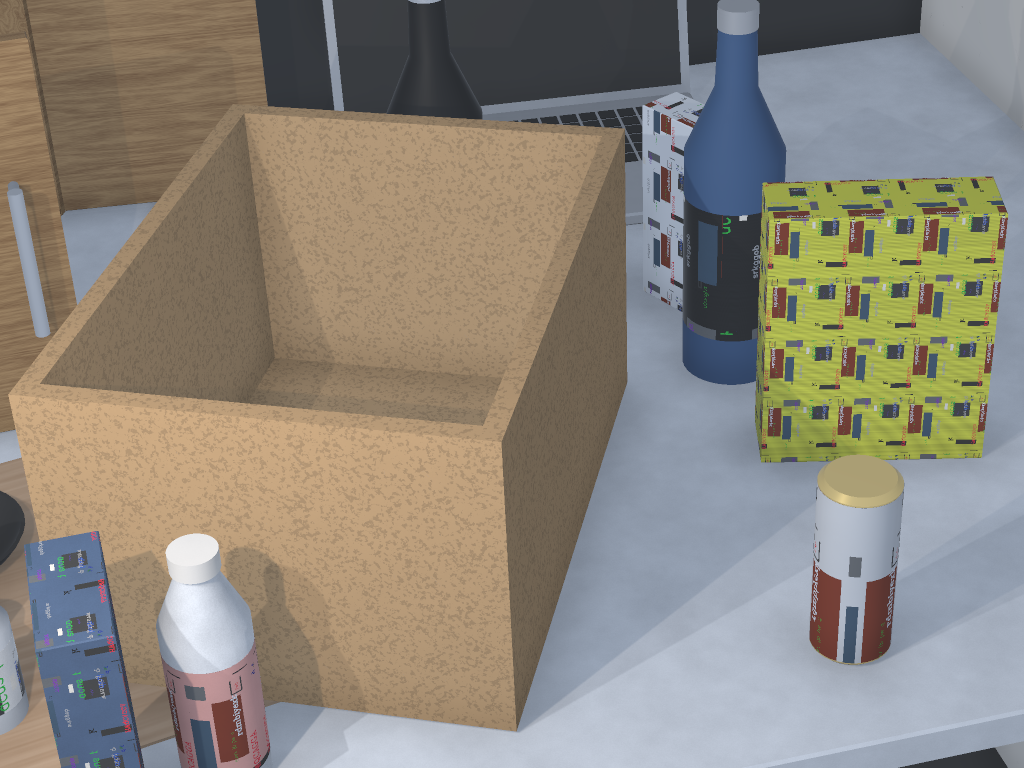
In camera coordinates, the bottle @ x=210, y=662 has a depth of 3.8 feet.
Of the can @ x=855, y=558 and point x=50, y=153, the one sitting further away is point x=50, y=153.
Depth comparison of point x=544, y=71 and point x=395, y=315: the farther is point x=544, y=71.
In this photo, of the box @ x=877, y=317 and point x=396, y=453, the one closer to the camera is point x=396, y=453.
